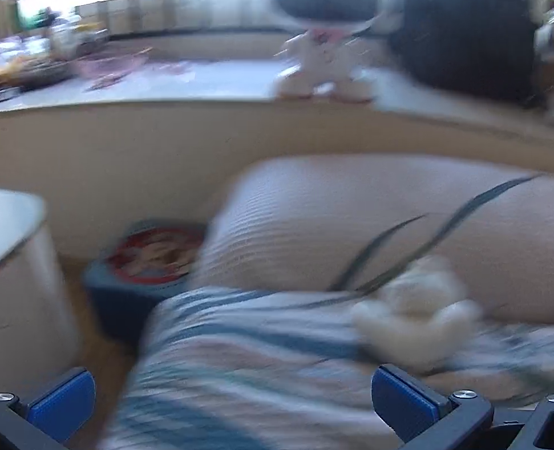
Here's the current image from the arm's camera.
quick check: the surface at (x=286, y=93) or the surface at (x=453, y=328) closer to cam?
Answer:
That's the surface at (x=453, y=328).
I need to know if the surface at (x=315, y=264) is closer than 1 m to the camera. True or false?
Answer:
true
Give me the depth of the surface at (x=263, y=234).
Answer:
Approximately 0.530 m.
